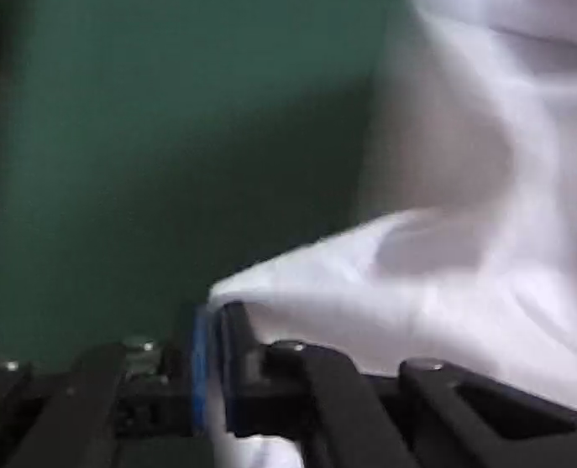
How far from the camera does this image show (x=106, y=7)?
372 mm

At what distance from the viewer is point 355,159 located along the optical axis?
26.1 cm

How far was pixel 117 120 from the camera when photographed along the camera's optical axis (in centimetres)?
30.8

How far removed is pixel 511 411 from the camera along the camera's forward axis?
0.084m

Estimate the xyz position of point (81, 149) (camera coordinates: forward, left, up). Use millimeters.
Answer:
(300, 104, 42)

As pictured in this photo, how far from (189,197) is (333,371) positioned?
0.182 m

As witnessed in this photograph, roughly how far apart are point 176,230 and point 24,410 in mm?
179

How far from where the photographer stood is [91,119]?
0.312m

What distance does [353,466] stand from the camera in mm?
69

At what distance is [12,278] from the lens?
10.38 inches

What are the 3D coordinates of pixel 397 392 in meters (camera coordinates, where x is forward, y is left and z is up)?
(0.095, -0.018, -0.025)

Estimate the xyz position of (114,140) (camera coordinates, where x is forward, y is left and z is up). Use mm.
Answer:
(300, 87, 46)

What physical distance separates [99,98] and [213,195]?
0.105 metres

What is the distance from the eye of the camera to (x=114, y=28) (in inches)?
13.97

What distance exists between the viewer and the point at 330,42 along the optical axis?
30.7cm

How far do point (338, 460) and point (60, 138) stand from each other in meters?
0.281
